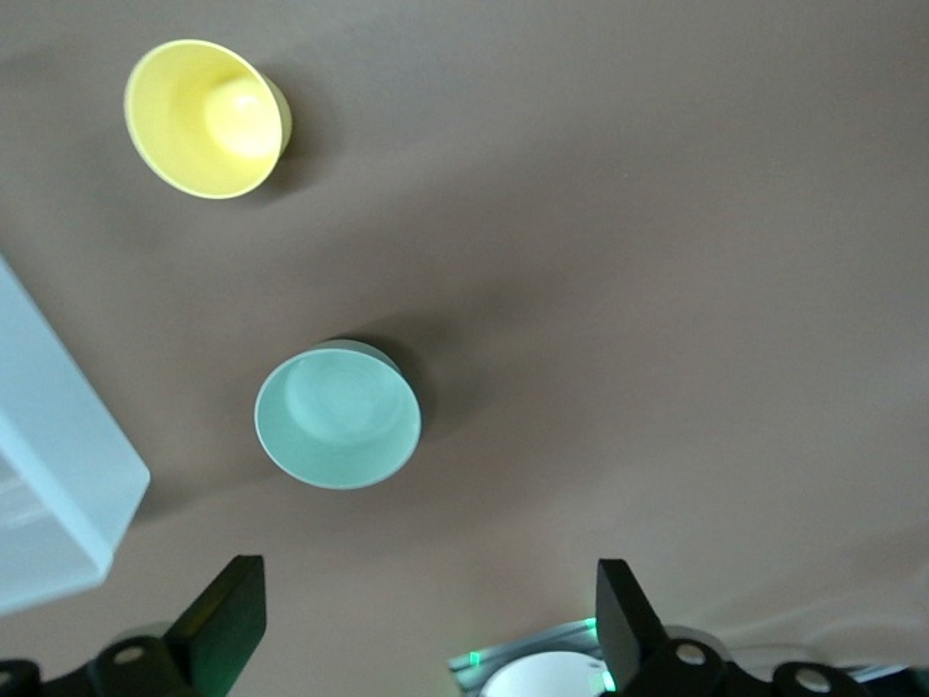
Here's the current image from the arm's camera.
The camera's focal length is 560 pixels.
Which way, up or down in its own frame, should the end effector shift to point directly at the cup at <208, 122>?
Up.
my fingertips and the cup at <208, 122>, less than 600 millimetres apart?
Yes.
